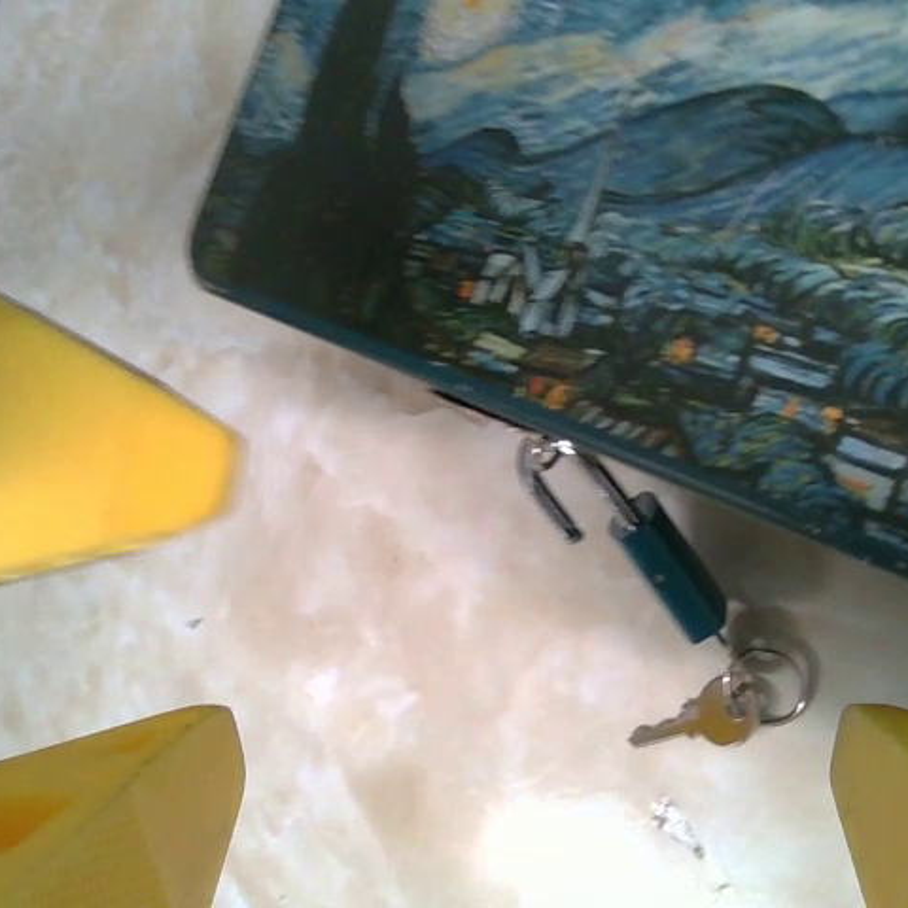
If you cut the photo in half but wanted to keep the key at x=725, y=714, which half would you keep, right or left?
Right
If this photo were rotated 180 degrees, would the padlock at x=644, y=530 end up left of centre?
Yes
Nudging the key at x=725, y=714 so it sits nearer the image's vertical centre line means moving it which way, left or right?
Left
